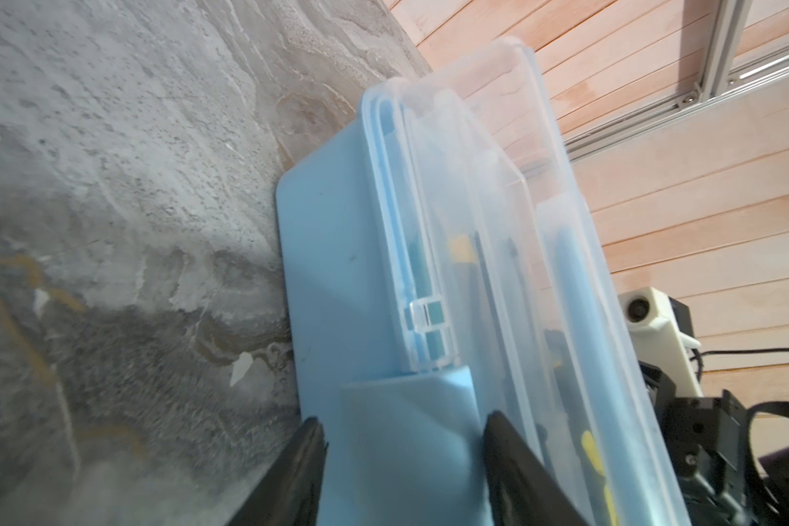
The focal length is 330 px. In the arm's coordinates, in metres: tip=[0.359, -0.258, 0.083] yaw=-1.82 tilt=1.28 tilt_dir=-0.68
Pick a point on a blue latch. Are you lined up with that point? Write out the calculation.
Blue latch: pixel (416, 471)
Going straight down, the gripper lands at: (400, 436)
Error right in the image ≈ 0.006 m
Error up in the image ≈ -0.008 m
Image right, in the arm's axes = (cos(yaw), sin(yaw)) = (cos(-1.82), sin(-1.82)) = (-0.247, -0.969)
Image up, in the arm's axes = (-sin(yaw), cos(yaw)) = (0.969, -0.247)
Move = error right × image right + error up × image up = 0.006 × (-0.247, -0.969) + (-0.008) × (0.969, -0.247) = (-0.009, -0.004) m
Goal = tip + move = (0.359, -0.258) + (-0.009, -0.004) = (0.350, -0.262) m
Distance to move = √((-0.009)² + (-0.004)²) = 0.010 m
Lined up (within 0.02 m)? 0.010 < 0.02, so yes
